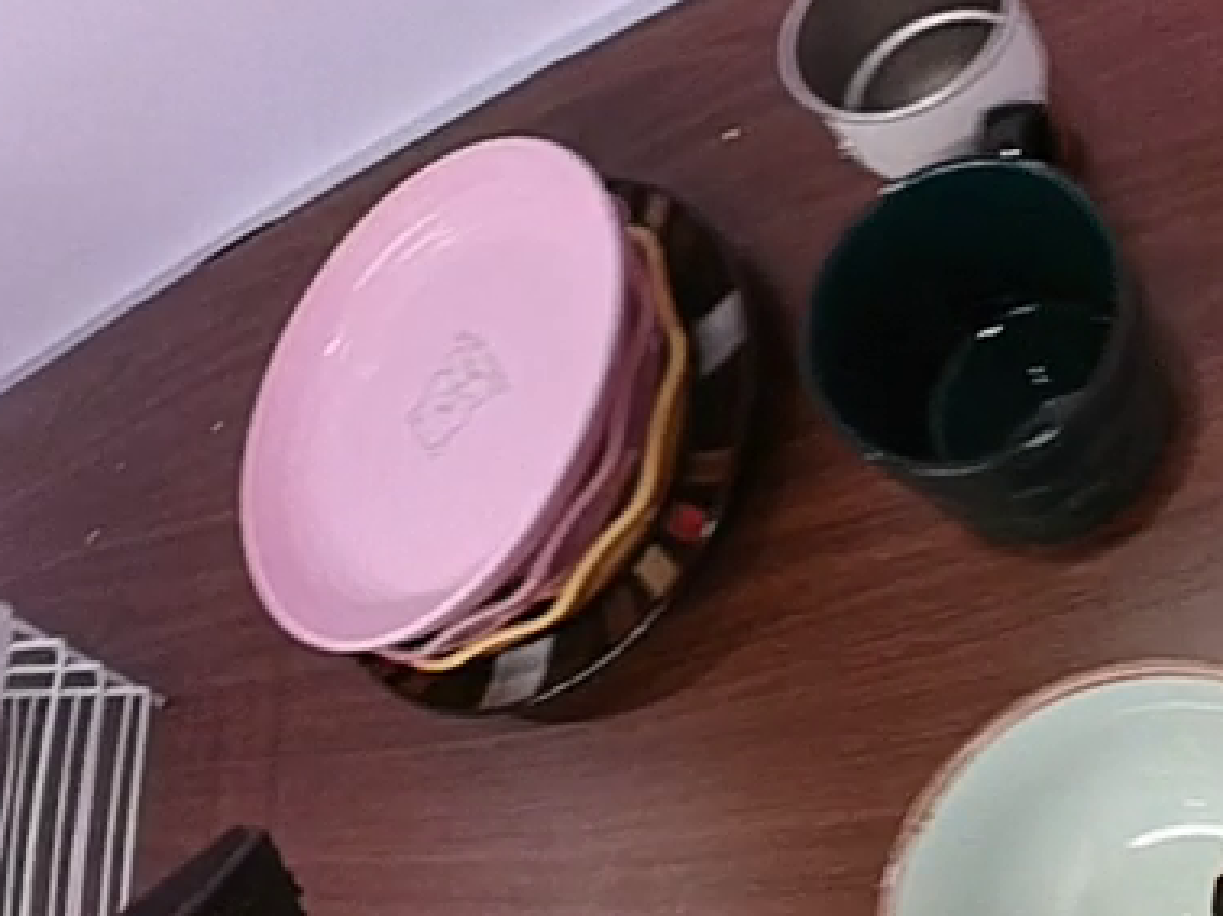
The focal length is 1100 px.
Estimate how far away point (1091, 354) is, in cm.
32.9
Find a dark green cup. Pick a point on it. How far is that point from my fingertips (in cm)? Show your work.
Where the fingertips would meet: pixel (761, 911), depth ≈ 9.2 cm
Dark green cup: pixel (975, 344), depth ≈ 34.5 cm
Ahead = object depth - fingertip depth = 34.5 - 9.2 = 25.3 cm
Right of the fingertips ≈ 7.2 cm
Down from the fingertips ≈ -4.8 cm
Total distance = √(ahead² + right² + down²) = √(25.3² + 7.2² + (-4.8)²) = 26.7 cm
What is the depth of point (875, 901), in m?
0.293
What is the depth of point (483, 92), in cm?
57.5
